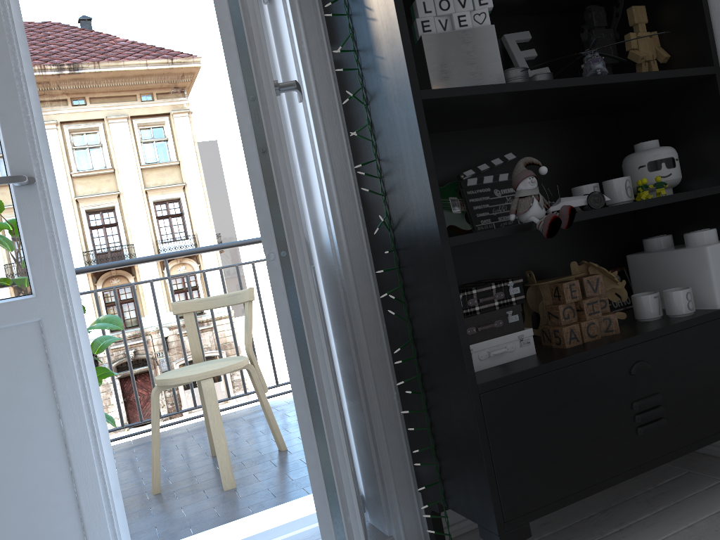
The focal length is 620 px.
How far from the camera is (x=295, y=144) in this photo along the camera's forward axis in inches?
65.5

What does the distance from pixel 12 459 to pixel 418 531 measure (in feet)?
3.21

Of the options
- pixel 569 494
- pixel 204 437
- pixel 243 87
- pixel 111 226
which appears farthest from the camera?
pixel 111 226

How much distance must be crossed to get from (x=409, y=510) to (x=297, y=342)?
731mm

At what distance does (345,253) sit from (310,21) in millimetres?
586

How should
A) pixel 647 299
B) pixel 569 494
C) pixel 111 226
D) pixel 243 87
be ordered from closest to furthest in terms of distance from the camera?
pixel 243 87, pixel 569 494, pixel 647 299, pixel 111 226

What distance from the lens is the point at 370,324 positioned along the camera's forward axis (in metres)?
1.57

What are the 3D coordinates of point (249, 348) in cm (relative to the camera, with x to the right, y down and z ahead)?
(-47, 31, 262)

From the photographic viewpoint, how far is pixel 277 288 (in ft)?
3.63

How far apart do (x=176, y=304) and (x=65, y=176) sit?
2154cm

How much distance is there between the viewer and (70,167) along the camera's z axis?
21.9m

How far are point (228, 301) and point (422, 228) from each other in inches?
64.0

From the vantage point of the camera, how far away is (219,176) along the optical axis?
145 ft

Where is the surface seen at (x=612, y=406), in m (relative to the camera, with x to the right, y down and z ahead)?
(0.56, 0.29, 1.39)

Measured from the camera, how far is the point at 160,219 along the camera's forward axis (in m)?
23.1

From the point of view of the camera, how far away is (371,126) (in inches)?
56.3

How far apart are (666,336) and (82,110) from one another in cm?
2397

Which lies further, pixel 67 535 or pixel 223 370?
pixel 223 370

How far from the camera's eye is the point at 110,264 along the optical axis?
342 cm

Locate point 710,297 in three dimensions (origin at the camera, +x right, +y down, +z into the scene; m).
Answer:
(0.89, 0.06, 1.58)

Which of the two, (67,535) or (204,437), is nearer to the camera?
(67,535)

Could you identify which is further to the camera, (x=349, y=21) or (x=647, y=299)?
(x=647, y=299)

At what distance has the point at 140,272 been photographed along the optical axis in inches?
889
